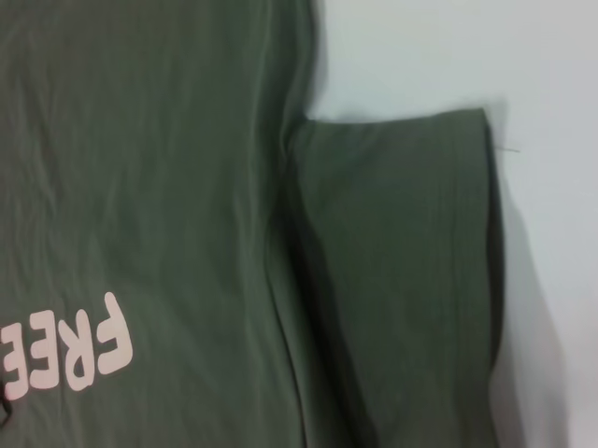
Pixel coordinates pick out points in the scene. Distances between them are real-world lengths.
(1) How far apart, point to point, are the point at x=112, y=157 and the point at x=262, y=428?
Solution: Looks like 20.0 cm.
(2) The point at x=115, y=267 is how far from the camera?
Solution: Close to 35.5 cm.
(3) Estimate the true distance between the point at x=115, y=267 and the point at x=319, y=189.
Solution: My estimate is 15.9 cm.
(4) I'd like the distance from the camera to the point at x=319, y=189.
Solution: The depth is 26.8 cm.
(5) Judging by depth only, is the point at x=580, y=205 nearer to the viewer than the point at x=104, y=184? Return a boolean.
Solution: True
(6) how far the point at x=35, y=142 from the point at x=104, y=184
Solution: That's roughly 9.7 cm.
